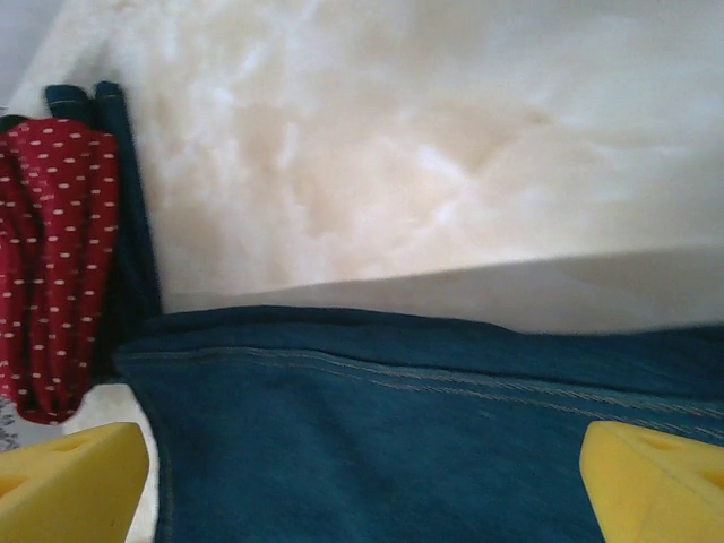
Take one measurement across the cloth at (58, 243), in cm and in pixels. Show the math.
True size ≈ 19.8 cm
Opposite edges: (58, 120), (58, 422)
Size in the image = 422 − 120 = 302 px
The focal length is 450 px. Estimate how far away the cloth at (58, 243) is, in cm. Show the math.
Depth = focal length × true size / size in the image = 450 × 19.8 / 302 = 29.5 cm
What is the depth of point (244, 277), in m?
0.264
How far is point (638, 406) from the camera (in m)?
0.129
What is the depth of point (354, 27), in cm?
19.1
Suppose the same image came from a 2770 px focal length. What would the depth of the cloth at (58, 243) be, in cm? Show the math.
Depth = focal length × true size / size in the image = 2770 × 19.8 / 302 = 181.6 cm
